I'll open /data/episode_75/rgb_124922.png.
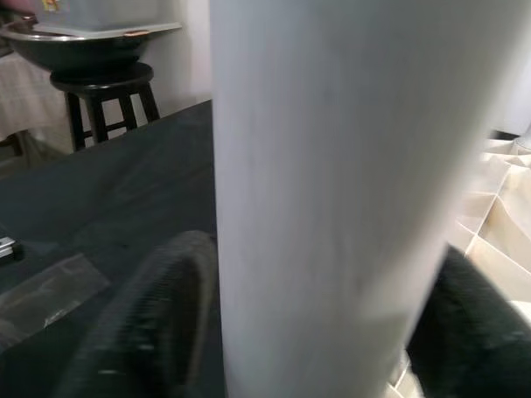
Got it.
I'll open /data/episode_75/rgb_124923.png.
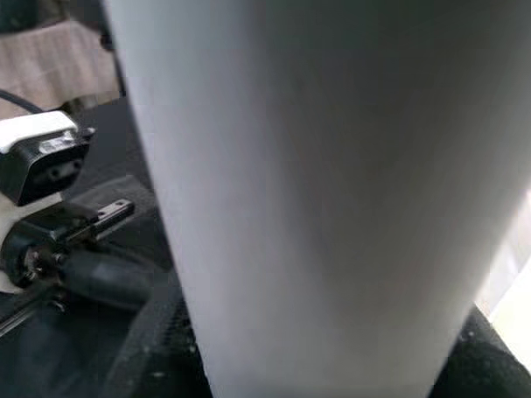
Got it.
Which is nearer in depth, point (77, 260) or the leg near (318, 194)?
The leg near (318, 194).
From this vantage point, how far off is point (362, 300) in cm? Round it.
6 centimeters.
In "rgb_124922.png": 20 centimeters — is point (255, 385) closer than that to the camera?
Yes.
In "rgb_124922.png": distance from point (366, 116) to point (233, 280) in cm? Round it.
4 centimeters.
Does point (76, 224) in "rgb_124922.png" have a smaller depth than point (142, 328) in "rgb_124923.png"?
No.
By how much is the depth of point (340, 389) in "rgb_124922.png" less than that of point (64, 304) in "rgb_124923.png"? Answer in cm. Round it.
15 centimeters.
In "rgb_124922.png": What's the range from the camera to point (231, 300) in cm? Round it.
7 centimeters.
